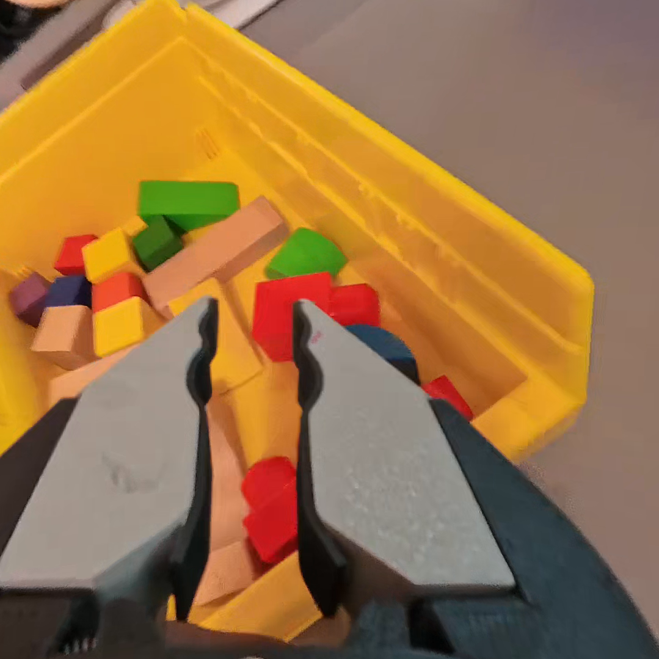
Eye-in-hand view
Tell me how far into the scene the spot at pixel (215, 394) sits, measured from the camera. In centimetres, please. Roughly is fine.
Estimated at 26 centimetres.
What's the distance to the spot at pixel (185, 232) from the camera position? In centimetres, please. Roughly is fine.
32 centimetres or so.
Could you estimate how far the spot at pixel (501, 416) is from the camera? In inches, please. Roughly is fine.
Close to 7 inches.
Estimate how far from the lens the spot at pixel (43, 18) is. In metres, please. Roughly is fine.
The camera is 1.49 metres from the spot at pixel (43, 18).
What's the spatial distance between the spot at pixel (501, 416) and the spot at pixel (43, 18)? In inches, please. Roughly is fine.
76 inches
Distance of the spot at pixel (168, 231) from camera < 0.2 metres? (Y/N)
N.
